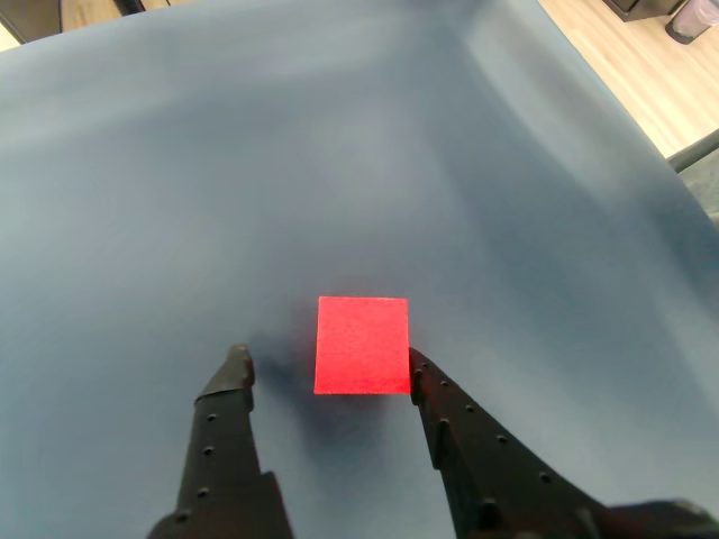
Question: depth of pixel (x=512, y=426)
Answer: 16.3cm

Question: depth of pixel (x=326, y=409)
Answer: 16.1cm

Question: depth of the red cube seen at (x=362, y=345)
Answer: 13.6cm

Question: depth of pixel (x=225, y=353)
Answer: 16.6cm

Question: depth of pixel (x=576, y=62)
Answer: 24.6cm

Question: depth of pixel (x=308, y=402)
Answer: 16.2cm

